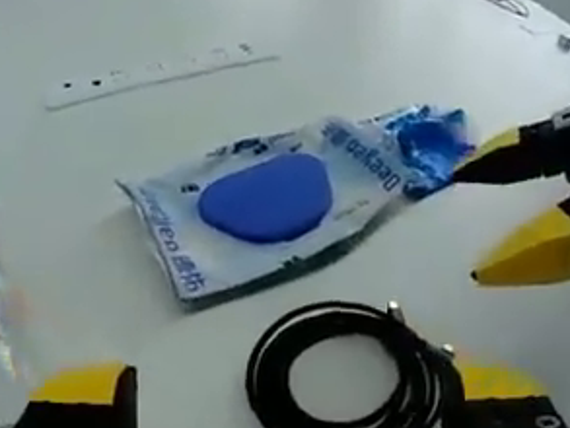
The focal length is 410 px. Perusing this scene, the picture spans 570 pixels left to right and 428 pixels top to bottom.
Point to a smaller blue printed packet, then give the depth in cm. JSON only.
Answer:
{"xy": [427, 139], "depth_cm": 40.1}

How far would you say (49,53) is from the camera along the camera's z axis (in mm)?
424

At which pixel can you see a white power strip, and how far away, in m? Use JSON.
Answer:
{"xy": [162, 74], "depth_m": 0.423}

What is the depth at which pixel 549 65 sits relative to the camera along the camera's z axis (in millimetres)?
760

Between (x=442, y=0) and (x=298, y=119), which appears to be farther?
(x=442, y=0)

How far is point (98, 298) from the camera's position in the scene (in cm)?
24.2

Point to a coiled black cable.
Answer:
(341, 384)

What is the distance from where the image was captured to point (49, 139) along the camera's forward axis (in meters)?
0.328

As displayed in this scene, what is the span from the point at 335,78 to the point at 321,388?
1.216ft

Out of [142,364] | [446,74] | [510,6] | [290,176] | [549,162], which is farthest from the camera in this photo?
[510,6]

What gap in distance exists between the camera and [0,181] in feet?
0.933

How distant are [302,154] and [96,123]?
0.645 ft

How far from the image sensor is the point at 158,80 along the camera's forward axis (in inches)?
16.34

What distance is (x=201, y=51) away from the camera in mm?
473

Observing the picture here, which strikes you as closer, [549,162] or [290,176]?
[549,162]

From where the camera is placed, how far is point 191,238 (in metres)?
0.280

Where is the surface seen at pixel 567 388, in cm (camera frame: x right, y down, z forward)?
(22.1, 14.1, 24.6)

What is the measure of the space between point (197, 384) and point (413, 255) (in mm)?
190

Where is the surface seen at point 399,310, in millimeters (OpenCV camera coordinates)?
(80, 68, 275)

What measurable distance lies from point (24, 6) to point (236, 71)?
0.425 meters
